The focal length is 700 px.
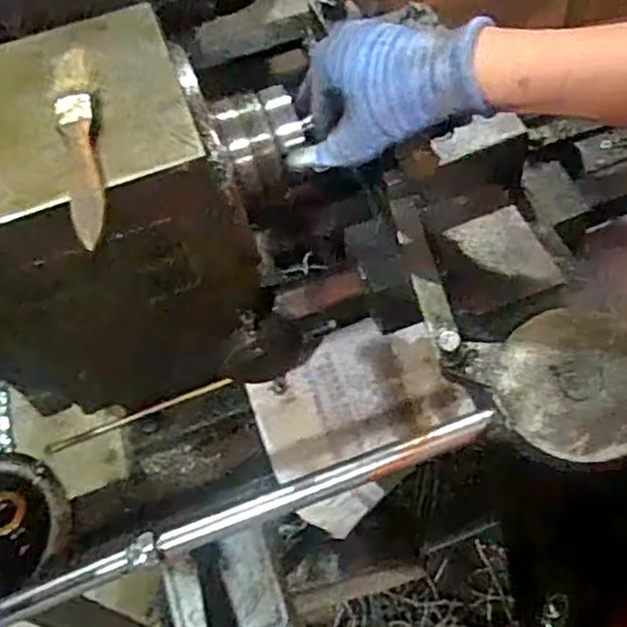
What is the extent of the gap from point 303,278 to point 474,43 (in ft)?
0.702

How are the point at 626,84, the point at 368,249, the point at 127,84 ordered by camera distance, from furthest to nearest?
1. the point at 368,249
2. the point at 127,84
3. the point at 626,84

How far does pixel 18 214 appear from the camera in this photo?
14.62 inches

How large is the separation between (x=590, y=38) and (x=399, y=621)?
101.4 cm

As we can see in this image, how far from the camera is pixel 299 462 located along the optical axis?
0.600 m

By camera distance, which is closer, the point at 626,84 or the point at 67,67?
the point at 626,84

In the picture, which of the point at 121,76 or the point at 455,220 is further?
the point at 455,220

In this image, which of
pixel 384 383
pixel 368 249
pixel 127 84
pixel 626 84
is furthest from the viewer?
pixel 384 383

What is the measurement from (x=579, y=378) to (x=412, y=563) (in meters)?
0.620

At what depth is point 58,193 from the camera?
37.4 centimetres

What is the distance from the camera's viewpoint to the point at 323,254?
0.527 m

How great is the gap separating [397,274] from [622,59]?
0.208 m

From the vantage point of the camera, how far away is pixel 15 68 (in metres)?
0.434

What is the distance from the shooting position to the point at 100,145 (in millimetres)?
390

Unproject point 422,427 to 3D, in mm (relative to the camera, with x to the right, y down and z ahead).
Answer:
(98, 97, 602)

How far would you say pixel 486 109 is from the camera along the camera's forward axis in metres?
0.388

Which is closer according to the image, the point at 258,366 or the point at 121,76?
the point at 121,76

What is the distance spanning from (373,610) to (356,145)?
956 millimetres

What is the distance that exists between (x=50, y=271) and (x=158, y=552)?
174 mm

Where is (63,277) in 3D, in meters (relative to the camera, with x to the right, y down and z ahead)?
(-0.144, -0.023, 0.423)

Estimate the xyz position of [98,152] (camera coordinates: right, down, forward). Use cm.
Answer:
(-11.4, -8.8, 38.6)

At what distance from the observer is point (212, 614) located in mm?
556

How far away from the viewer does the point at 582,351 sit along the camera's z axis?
42.0 centimetres
